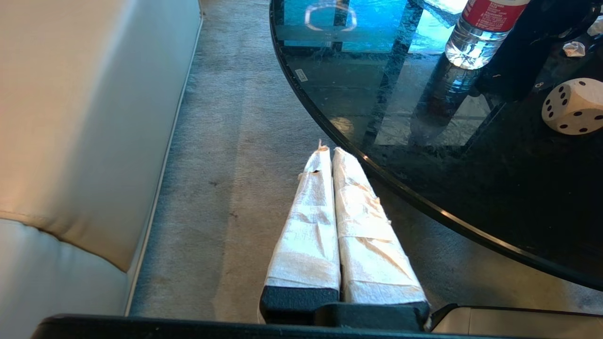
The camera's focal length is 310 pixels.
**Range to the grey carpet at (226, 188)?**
31.7 inches.

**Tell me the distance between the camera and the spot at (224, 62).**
41.6 inches.

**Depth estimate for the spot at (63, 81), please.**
15.9 inches.

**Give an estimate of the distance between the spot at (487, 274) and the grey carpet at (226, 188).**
26.5 inches.

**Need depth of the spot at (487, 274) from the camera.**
27.8 inches.

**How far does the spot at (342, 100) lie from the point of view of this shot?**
15.5 inches.

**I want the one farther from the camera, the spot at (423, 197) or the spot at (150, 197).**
The spot at (150, 197).

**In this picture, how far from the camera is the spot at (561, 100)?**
14.0 inches.

